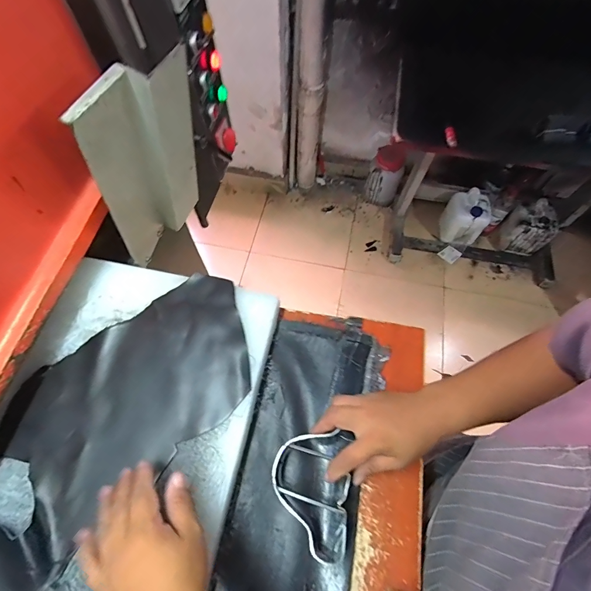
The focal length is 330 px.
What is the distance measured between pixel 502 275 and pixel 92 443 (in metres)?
1.778

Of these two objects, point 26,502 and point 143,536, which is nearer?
point 143,536

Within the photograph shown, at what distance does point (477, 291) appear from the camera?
1.598 metres

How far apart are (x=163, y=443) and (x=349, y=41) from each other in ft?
4.962

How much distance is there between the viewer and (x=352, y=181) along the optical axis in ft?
6.354

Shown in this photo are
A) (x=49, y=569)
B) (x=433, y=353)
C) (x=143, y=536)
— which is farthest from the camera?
(x=433, y=353)

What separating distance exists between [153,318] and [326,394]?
0.257 m

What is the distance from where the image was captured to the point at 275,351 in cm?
47.8

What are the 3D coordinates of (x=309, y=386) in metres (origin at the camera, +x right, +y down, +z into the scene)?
(0.019, 0.123, 0.449)

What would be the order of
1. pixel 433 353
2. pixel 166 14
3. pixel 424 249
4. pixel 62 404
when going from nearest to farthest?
pixel 62 404 < pixel 166 14 < pixel 433 353 < pixel 424 249

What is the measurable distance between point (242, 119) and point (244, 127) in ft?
0.148

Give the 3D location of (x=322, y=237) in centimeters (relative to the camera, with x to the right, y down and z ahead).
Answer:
(14.1, -30.6, 176.6)

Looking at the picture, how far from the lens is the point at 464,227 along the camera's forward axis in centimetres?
158.3

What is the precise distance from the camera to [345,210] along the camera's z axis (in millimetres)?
1856

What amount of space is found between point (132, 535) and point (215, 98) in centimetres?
71.0

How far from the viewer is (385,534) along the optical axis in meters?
0.370

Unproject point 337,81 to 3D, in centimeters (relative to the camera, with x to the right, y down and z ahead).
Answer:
(19.0, -97.1, 152.7)

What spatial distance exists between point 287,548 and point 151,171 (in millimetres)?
509

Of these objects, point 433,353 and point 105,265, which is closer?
point 105,265

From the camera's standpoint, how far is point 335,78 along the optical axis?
1517 millimetres

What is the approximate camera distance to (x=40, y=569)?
334 mm

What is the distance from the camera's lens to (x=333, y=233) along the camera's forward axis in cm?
179.1
